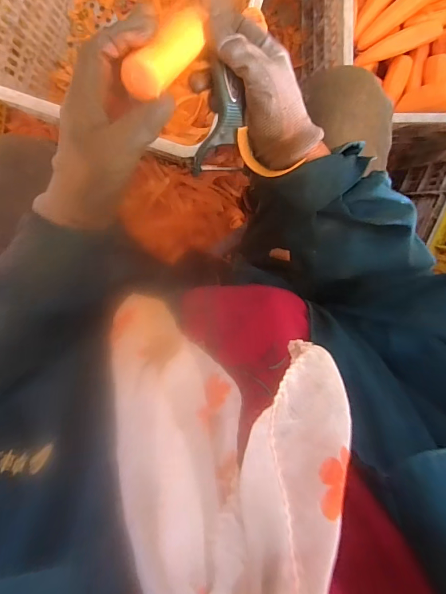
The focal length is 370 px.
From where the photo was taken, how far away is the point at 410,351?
25.3cm

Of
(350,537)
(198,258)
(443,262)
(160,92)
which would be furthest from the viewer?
(443,262)

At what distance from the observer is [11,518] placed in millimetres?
185

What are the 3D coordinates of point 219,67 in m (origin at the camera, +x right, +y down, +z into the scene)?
(-0.003, -0.195, 0.271)

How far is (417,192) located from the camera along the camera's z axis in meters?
0.723

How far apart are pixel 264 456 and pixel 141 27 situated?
0.823ft

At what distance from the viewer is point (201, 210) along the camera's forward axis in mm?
726

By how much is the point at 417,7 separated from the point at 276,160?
61.5 cm

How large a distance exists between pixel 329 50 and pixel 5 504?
0.782m

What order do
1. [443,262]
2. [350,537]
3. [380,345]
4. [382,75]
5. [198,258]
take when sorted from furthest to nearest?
[382,75], [443,262], [198,258], [380,345], [350,537]

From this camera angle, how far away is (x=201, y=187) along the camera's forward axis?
710 millimetres

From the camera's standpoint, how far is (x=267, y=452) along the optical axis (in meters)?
0.143

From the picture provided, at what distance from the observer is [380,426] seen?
7.97 inches

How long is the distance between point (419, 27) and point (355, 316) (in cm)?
66.8

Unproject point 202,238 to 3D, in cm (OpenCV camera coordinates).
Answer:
(-4.2, -13.5, 74.7)

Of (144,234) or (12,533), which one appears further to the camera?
(144,234)

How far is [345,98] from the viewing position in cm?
38.5

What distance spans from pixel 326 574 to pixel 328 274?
0.224m

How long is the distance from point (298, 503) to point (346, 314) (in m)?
0.200

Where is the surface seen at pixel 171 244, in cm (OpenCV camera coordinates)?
(-10.5, -12.0, 73.5)

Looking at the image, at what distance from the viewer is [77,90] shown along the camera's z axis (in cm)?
22.3

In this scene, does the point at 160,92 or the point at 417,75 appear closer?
the point at 160,92
